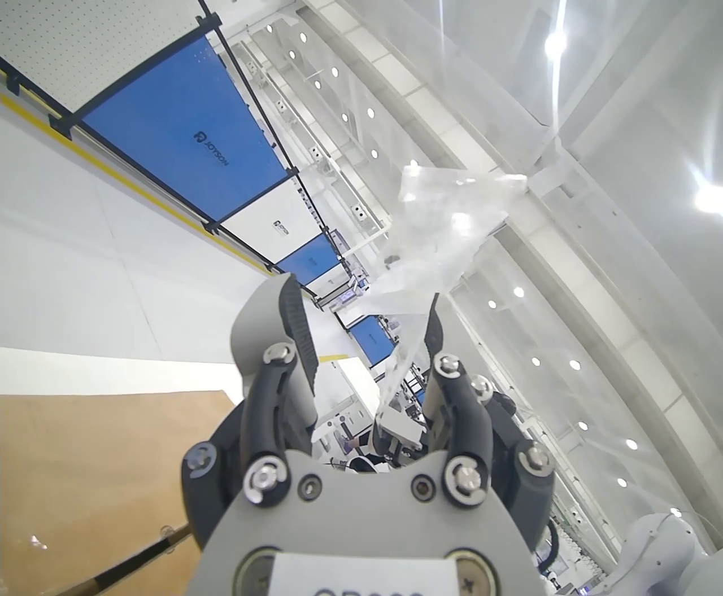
Measured from the camera, the point at (270,77) is 10.42 metres away.
When the point at (526,315) and the point at (247,180) are compared by distance to the camera, the closer is the point at (247,180).
The range from the camera to the point at (327,255) is 4.84 metres.
The depth of the point at (106,118) is 1.55 metres.
